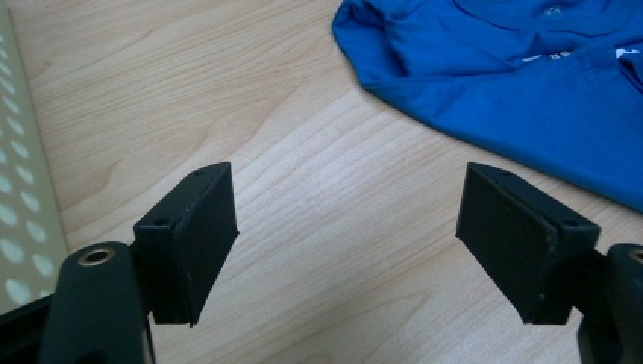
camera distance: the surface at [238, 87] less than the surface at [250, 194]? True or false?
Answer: false
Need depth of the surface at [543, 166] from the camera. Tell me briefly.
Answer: 17.2 cm or so.
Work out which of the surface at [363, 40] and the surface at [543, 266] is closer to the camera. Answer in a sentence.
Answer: The nearer one is the surface at [543, 266].
